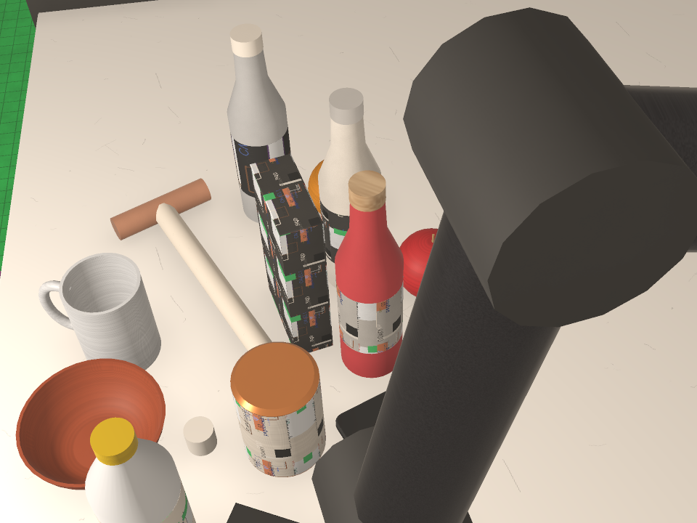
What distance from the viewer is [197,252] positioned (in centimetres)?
97.5

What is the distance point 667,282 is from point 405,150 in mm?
335

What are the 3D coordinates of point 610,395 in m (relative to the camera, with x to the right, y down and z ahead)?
(0.246, 0.125, 0.873)

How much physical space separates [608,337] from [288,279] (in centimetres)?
32.7

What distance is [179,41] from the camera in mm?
1262

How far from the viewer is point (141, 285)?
0.85 metres

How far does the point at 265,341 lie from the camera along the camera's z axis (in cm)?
89.8

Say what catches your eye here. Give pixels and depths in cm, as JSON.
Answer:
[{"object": "hammer", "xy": [193, 253], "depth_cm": 97.4}, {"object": "bowl", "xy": [78, 410], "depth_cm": 87.1}]

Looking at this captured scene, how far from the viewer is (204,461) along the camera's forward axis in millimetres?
842

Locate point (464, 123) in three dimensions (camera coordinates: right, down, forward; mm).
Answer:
(49, -59, 397)

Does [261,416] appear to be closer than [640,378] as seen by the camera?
Yes

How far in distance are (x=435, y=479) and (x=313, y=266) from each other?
319 mm

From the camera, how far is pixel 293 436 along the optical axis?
77.7 centimetres

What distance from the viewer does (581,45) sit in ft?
1.35

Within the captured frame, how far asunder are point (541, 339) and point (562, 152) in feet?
0.42

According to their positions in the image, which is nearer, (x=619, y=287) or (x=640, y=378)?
(x=619, y=287)

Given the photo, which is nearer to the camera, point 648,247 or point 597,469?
point 648,247

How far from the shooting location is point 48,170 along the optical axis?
43.41 inches
